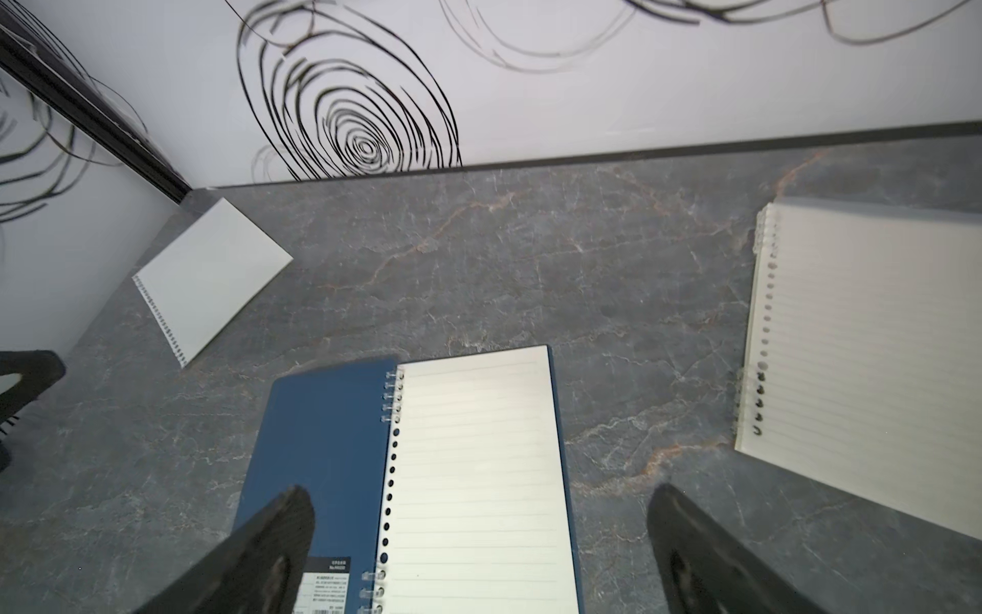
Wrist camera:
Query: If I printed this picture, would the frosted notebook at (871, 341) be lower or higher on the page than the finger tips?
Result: Higher.
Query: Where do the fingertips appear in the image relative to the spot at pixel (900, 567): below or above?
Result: Above.
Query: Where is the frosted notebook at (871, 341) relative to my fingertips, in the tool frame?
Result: 271mm right, 39mm down, 143mm forward.
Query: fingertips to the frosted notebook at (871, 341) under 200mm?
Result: No.
